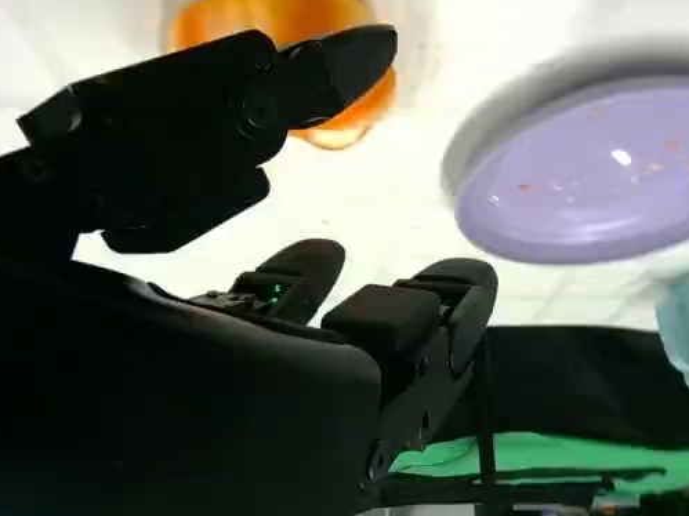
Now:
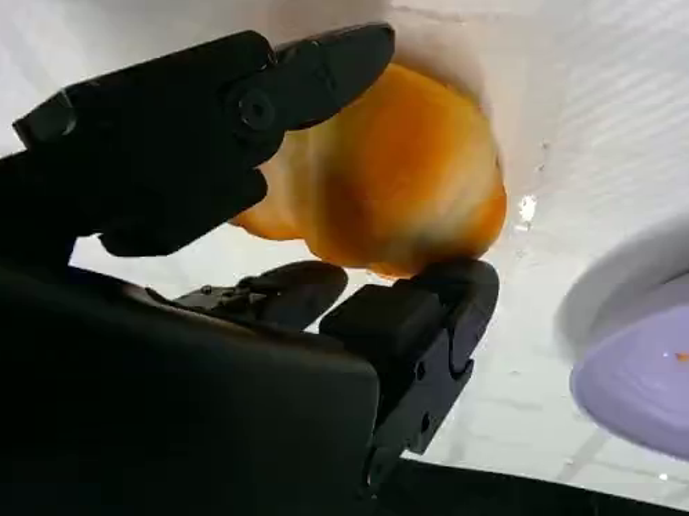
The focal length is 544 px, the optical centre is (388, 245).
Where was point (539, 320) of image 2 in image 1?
[427, 178]
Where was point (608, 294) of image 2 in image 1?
[471, 148]
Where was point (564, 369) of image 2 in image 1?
[449, 213]
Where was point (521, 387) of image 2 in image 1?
[419, 239]
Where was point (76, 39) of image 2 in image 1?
out of view
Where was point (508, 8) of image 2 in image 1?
out of view
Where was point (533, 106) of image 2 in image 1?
[412, 20]
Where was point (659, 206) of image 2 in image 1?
[494, 78]
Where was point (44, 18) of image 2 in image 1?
out of view
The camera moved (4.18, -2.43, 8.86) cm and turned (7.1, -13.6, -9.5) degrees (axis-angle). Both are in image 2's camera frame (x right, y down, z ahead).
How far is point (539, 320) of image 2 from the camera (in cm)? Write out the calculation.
Same point in image 1: (427, 178)
Lens distortion: small
Without the rotation = (427, 178) rotated by (-7.1, 13.6, 9.5) degrees = (566, 263)
Disparity in y = 263 - 320 = -57 px
Pixels from centre = 263 - 245 = 18 px
Depth = (focal length × move down - pixels from centre × move ahead) / disparity = (544 × (-2.43) - 18 × 8.86) / (-57) = (-1321.92 - 159.48) / (-57) = -1481.4 / (-57) = 26.0 cm
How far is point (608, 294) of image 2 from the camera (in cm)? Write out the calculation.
Same point in image 1: (471, 148)
Lens distortion: small
Without the rotation = (471, 148) rotated by (-7.1, 13.6, 9.5) degrees = (619, 239)
Disparity in y = 239 - 294 = -55 px
Pixels from centre = 239 - 245 = -6 px
Depth = (focal length × move down - pixels from centre × move ahead) / disparity = (544 × (-2.43) - (-6) × 8.86) / (-55) = (-1321.92 - (-53.16)) / (-55) = -1268.76 / (-55) = 23.1 cm
